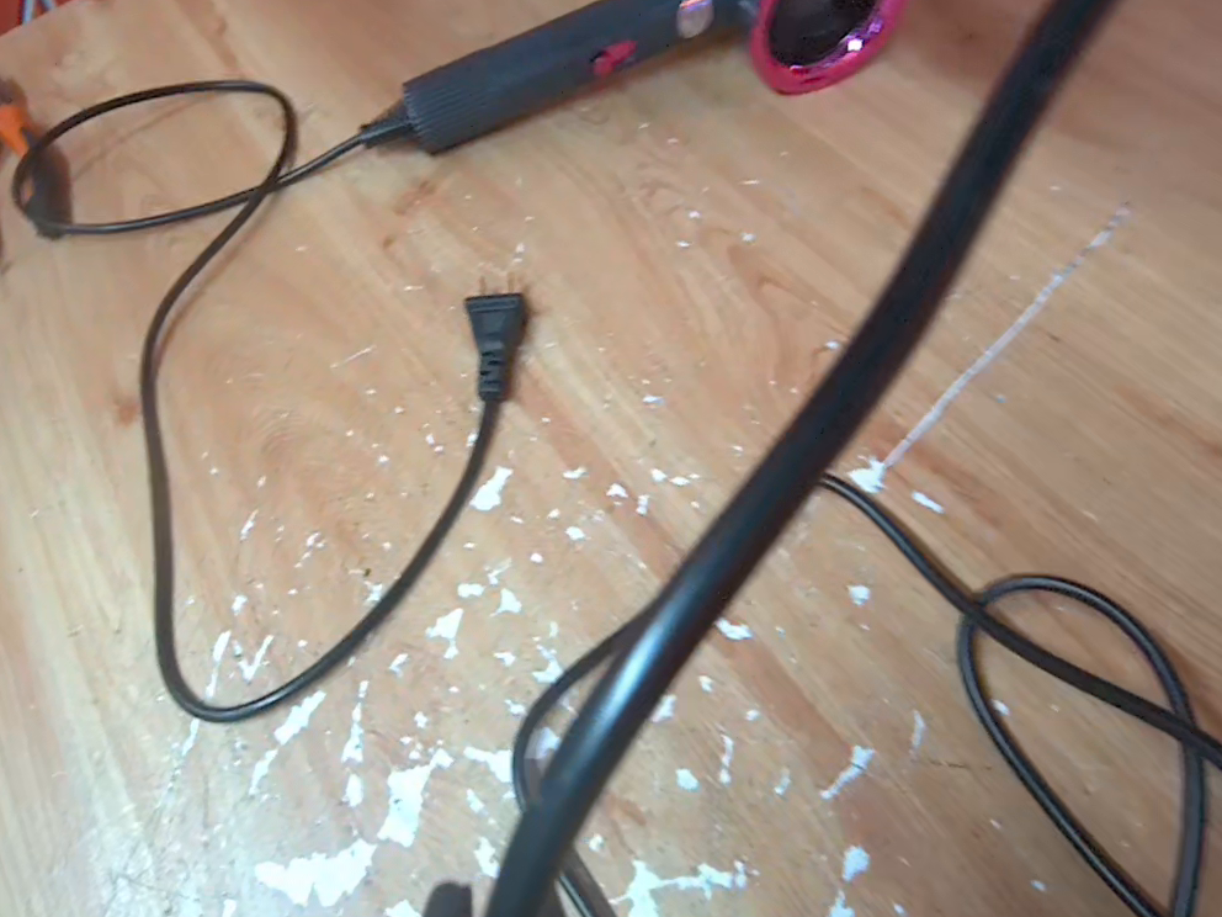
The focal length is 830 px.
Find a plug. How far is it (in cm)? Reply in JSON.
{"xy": [499, 314], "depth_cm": 35.1}
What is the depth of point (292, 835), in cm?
27.4
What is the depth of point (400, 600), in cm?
31.0
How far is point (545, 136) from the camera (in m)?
0.42
